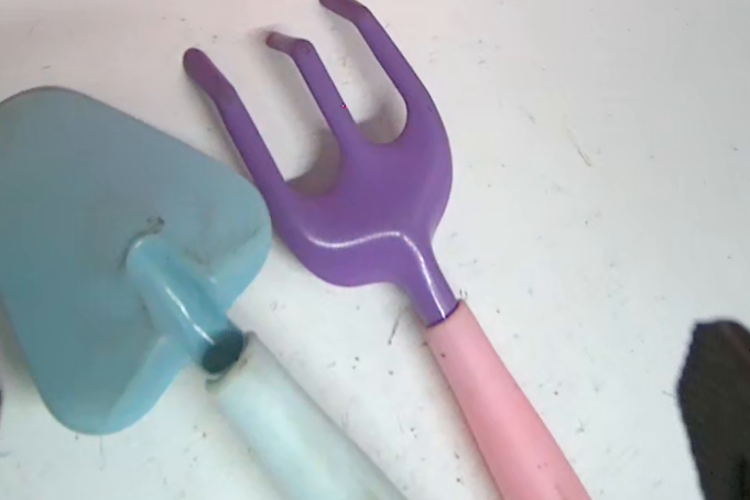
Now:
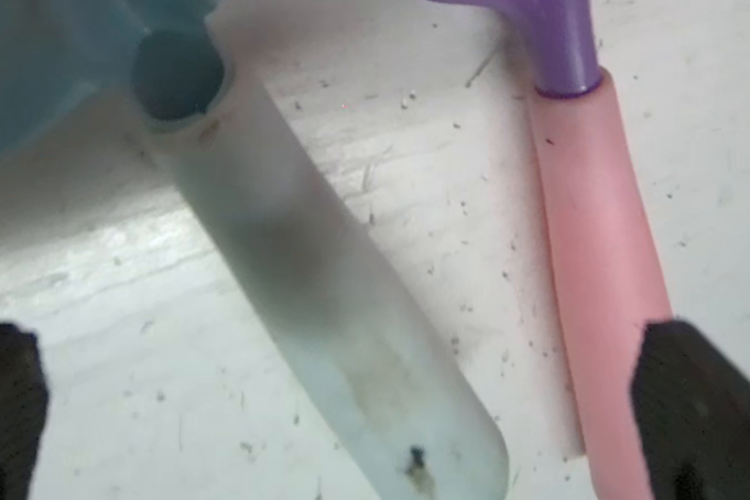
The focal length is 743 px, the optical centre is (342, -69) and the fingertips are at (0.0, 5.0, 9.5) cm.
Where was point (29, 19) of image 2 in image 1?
[148, 330]
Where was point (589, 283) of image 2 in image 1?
[508, 465]
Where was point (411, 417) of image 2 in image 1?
out of view
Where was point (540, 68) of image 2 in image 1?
[421, 312]
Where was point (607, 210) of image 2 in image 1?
[498, 403]
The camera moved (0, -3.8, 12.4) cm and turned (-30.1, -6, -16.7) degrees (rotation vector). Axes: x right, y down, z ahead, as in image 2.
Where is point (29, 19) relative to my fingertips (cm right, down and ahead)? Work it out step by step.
Match in image 1: (148, 330)
Lens distortion: small
Without the rotation = (148, 330) rotated by (30.1, 6, 16.7) degrees = (206, -143)
Disparity in x = 206 - 29 = 177 px
Pixels from centre = 206 - 342 = -136 px
Depth = (focal length × move right - pixels from centre × move ahead) / disparity = (743 × 0 - (-136) × 12.4) / 177 = (0 - (-1686.4)) / 177 = 1686.4 / 177 = 9.5 cm
Right of the camera = (x - centre x) × depth / focal length = (29 - 342) × 9.5 / 743 = -4.0 cm
Down from the camera = (y - centre y) × depth / focal length = (19 - (-69)) × 9.5 / 743 = 1.1 cm
From the fingertips = (right, down, depth) - fingertips = (-4.0, 1.1, 9.5) - (0.0, 5.0, 9.5) = (-4.0, -3.9, 0.0) cm
Would closing now pinch that exact spot? no
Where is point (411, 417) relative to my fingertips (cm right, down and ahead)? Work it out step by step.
Match in image 1: out of view, so can't triangulate
Depth ≈ 12.3 cm
Right of the camera ≈ 1.1 cm
Down from the camera ≈ 7.6 cm
From the fingertips = (right, down, depth) - fingertips = (1.1, 7.6, 12.3) - (0.0, 5.0, 9.5) = (1.1, 2.6, 2.8) cm
Would closing now pinch that exact spot? no
